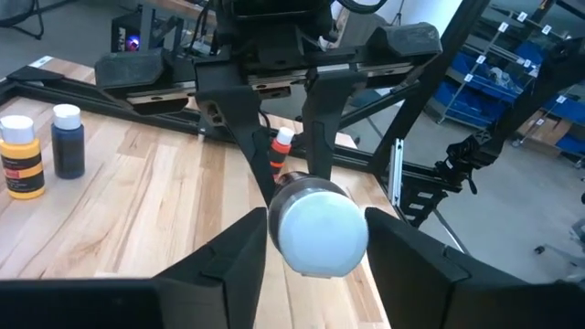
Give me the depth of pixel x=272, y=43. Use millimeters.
156
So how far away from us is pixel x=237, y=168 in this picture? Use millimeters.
553
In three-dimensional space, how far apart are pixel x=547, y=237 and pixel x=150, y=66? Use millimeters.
3731
